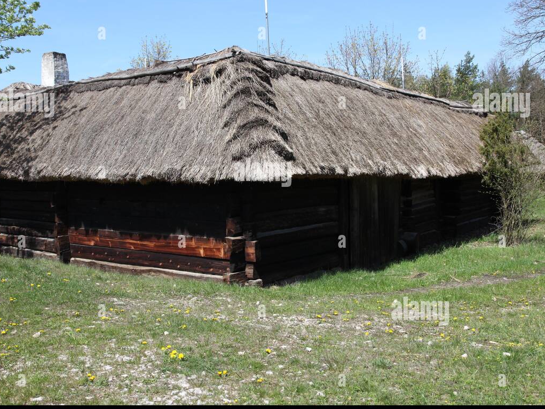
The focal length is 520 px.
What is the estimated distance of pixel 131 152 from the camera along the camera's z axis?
936cm

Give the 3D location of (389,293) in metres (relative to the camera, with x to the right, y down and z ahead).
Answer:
(1.90, 1.44, 8.56)

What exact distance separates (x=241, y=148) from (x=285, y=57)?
151 inches

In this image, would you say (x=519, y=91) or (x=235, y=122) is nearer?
(x=235, y=122)

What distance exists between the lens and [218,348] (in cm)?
544

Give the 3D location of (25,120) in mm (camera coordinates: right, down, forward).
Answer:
(-5824, -1974, 12233)

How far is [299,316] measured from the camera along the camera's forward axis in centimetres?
686

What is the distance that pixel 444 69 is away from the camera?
35044mm

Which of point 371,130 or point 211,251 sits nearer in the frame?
point 211,251

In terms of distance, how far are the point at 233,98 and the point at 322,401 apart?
573cm

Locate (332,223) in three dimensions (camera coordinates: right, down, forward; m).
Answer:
(1.18, 0.37, 10.33)

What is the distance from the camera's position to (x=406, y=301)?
7652mm

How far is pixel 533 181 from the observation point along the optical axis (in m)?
12.8

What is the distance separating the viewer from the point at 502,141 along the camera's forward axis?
12.8m

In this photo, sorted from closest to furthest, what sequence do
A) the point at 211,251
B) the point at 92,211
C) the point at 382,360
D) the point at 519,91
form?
1. the point at 382,360
2. the point at 211,251
3. the point at 92,211
4. the point at 519,91

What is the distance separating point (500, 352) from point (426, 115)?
10.2 metres

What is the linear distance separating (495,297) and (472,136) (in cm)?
927

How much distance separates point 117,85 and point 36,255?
13.8 feet

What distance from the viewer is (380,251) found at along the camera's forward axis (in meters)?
11.7

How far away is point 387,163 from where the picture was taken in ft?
33.6

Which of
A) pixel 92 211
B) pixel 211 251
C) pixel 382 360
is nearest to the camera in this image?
pixel 382 360

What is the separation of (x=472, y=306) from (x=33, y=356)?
5703 mm
